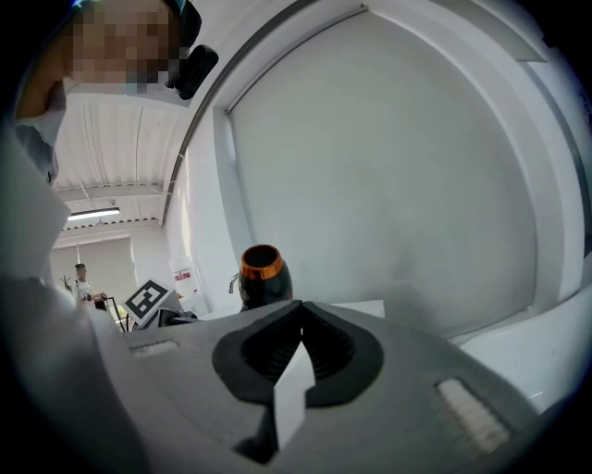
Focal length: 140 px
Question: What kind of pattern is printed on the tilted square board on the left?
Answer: It has a black and white blocky marker pattern.

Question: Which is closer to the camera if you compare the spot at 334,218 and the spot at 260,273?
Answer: the spot at 260,273

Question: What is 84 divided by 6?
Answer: 84 divided by 6 is 14.

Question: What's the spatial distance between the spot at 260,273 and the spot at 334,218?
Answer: 0.555 m

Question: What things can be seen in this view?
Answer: In view are the gripper, a dark rounded object with a coppery rim, a printed marker board, a ceiling light and people.

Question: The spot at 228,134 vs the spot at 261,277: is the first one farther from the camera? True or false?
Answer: true

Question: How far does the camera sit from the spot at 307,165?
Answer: 0.707 m

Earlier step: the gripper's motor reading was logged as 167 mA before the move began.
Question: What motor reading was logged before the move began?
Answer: The logged motor reading was 167 mA.

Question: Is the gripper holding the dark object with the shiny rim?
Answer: No, the dark object is beyond the gripper and not held in its jaws.

